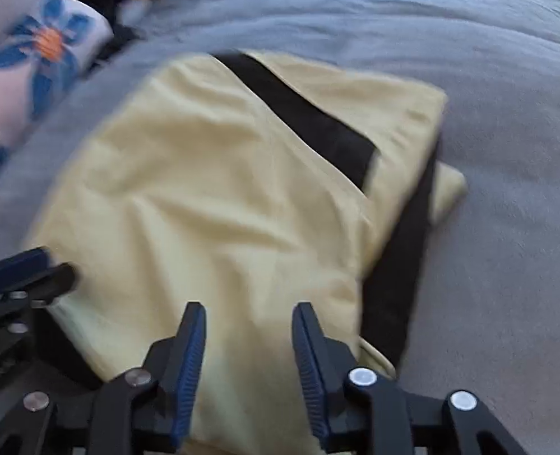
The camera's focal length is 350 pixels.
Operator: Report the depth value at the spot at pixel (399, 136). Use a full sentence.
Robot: From where the picture was taken, the spot at pixel (399, 136) is about 19.7cm away.
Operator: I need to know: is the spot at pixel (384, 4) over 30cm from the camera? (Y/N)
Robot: Y.
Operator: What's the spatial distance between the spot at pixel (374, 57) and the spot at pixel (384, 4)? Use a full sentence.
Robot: The spot at pixel (374, 57) and the spot at pixel (384, 4) are 23.8cm apart.
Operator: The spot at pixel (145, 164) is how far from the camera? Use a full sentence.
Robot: Seen from the camera, the spot at pixel (145, 164) lies at a depth of 23.3cm.
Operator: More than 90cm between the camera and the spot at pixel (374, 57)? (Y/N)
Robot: N.
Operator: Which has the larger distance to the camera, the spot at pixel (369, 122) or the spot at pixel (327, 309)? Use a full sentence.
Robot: Of the spot at pixel (369, 122) and the spot at pixel (327, 309), the camera is farther from the spot at pixel (369, 122).
